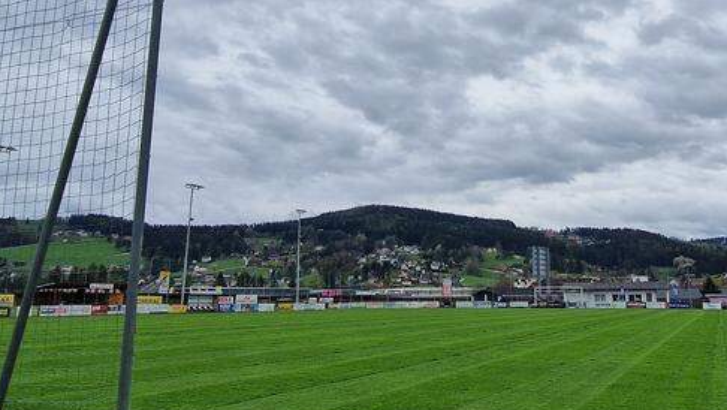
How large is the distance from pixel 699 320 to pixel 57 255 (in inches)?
1821

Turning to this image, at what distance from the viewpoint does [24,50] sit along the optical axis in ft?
23.5

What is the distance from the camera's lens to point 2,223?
21.9 feet

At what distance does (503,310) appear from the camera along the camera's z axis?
2874 inches

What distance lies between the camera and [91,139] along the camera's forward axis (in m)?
6.40

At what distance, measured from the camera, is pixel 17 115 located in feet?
23.3

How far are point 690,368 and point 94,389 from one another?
13.2m

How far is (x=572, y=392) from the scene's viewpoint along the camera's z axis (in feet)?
46.2

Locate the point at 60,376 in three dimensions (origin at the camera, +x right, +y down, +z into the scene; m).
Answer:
(-6.14, 3.43, 16.71)

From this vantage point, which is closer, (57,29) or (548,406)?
(57,29)

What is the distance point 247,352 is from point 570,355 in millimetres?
9277

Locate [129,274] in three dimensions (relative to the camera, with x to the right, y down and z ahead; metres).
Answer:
(-1.64, 0.47, 5.67)

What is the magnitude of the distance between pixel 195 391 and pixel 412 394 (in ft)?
13.2

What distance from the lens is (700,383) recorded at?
1541 centimetres

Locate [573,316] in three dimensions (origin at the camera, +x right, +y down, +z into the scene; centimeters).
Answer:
(1577, 807, 5579)

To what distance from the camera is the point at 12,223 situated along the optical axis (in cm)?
662

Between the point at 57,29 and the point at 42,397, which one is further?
the point at 42,397

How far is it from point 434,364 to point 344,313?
4219 centimetres

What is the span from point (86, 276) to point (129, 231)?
4.02ft

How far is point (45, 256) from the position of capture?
6.19 meters
